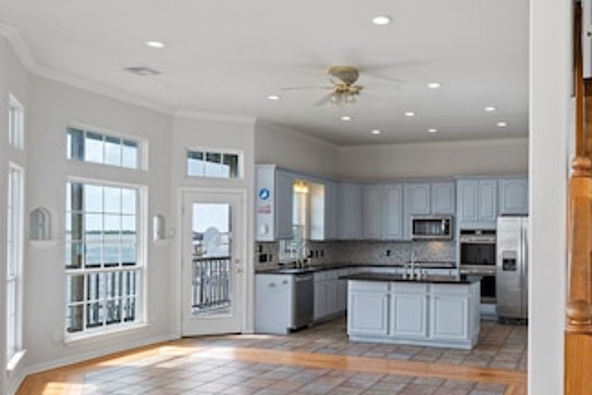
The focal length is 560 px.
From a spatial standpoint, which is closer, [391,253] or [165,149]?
[165,149]

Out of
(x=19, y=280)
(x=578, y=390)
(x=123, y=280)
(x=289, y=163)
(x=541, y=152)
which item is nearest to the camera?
(x=578, y=390)

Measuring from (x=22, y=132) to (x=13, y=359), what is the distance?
212 centimetres

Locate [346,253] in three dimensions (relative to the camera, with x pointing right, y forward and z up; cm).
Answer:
(97, 1030, -104)

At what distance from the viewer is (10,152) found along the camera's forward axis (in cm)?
539

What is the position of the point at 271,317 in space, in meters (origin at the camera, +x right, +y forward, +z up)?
(-0.30, 7.93, -1.69)

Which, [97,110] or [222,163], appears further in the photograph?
[222,163]

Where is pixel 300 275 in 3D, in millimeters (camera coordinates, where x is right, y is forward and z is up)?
(106, 8011, -1115)

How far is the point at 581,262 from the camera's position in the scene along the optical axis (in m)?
1.57

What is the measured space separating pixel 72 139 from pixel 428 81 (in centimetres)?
388

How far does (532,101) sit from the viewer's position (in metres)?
2.38

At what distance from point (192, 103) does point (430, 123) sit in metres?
3.32

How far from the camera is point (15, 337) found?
19.2 feet

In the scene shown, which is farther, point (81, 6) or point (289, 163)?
point (289, 163)

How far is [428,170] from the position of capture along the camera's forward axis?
979cm

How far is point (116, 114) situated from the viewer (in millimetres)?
7028

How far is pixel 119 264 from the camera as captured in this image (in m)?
7.13

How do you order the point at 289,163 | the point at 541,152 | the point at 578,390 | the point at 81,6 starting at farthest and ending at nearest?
the point at 289,163
the point at 81,6
the point at 541,152
the point at 578,390

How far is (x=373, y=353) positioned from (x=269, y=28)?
380cm

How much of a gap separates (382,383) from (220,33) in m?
3.43

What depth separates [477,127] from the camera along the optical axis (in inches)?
324

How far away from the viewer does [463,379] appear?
16.9ft

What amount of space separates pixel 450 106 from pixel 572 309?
5953mm
